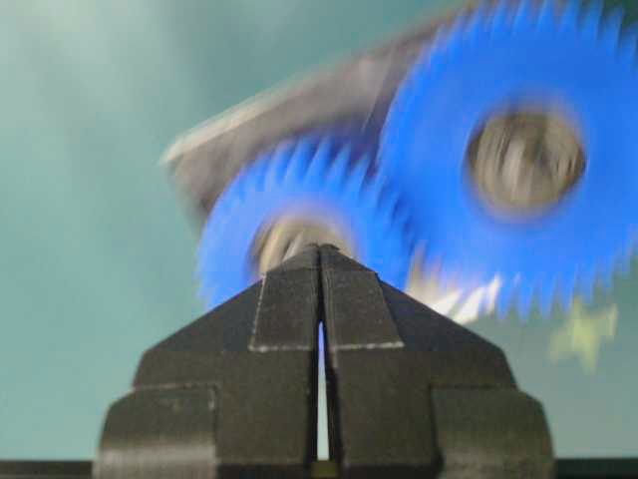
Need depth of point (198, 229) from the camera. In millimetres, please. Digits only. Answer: 258
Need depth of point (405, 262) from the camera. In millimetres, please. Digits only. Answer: 185
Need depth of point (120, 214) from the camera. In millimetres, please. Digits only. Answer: 260
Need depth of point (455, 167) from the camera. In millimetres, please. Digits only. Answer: 188
